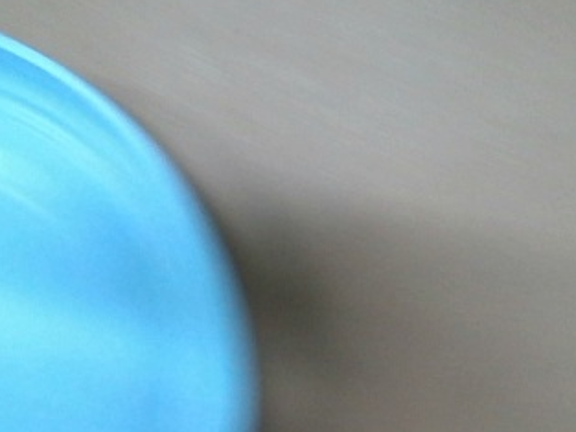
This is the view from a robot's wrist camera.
Input: Check: point column 11, row 322 nearer than 5 inches to camera?
Output: No
Input: Need depth of point column 124, row 300 from the camera. No need to be exact.
Output: 8 inches
Input: For the log: distance between point column 98, row 403 and point column 405, row 94? No need to be exact.
Output: 5 inches
Input: depth from camera for point column 405, row 94
No need to be exact.
Output: 8 inches
Input: Where along the depth axis is point column 13, row 17, counting from the camera? No need to be exact.
Output: 8 inches
